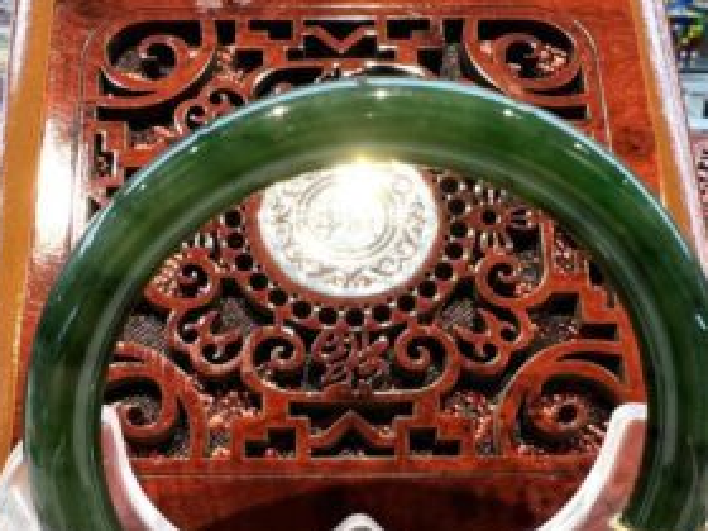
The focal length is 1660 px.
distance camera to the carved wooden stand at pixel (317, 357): 233 millimeters
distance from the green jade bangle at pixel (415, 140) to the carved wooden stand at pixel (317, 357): 63 millimeters
